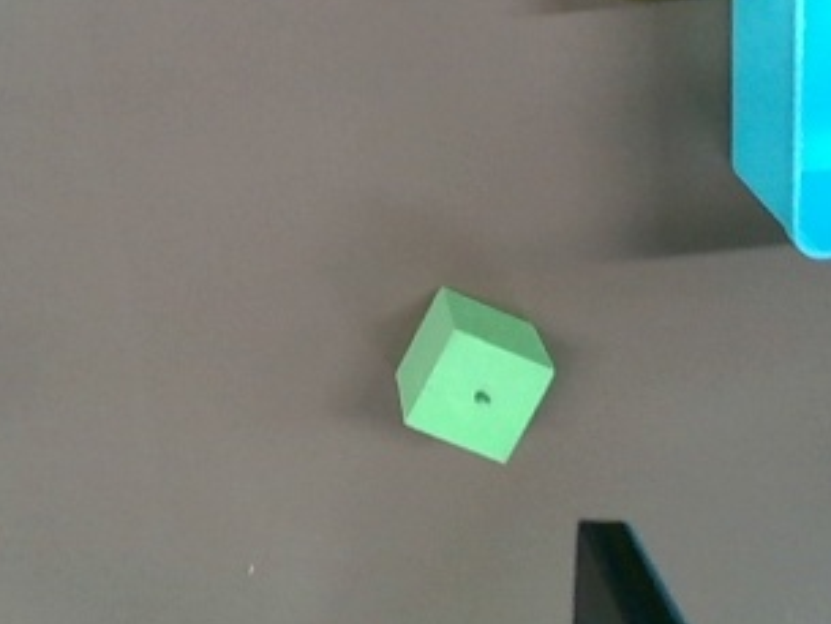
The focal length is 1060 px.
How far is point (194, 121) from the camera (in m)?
0.571
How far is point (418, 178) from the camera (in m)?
0.583
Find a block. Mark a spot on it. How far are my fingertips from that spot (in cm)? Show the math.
Where the fingertips would meet: at (275, 543), depth ≈ 16.4 cm
Block: at (475, 371), depth ≈ 54.8 cm
Ahead = object depth − fingertip depth = 54.8 − 16.4 = 38.4 cm
Right of the fingertips ≈ 7.9 cm
Down from the fingertips ≈ 5.1 cm
Distance = √(ahead² + right² + down²) = √(38.4² + 7.9² + 5.1²) = 39.5 cm
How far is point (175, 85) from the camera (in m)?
0.566
